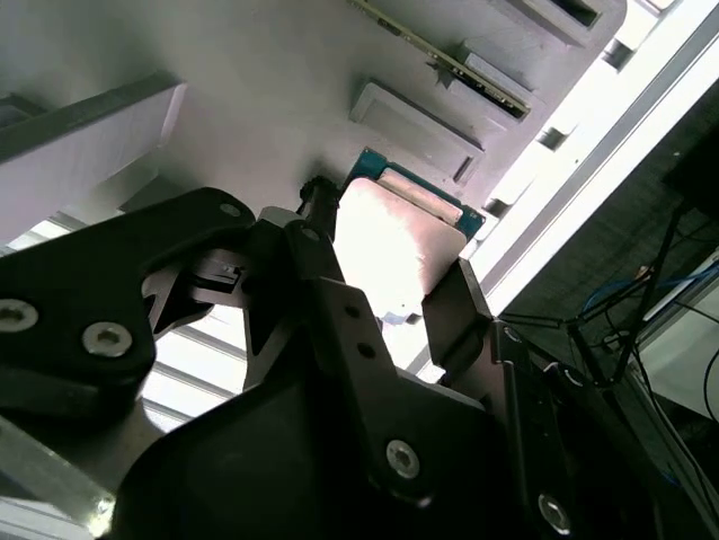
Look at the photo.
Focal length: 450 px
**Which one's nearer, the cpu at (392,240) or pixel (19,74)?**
cpu at (392,240)

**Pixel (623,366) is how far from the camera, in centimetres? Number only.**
94.6

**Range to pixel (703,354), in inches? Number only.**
45.6

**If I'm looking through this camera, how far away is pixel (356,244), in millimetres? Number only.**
144

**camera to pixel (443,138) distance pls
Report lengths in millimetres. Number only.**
185

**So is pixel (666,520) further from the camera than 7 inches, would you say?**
no

